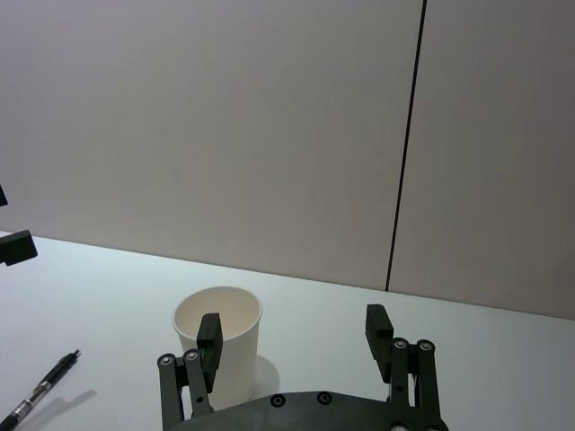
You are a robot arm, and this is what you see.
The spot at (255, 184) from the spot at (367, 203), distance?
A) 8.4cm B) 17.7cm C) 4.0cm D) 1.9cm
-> B
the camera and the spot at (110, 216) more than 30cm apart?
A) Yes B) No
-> A
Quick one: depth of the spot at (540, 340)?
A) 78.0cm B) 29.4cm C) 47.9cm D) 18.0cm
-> C
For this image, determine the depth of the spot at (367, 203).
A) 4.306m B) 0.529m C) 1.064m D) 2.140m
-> B
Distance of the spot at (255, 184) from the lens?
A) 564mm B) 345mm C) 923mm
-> A
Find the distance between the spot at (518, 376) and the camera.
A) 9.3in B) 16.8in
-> B
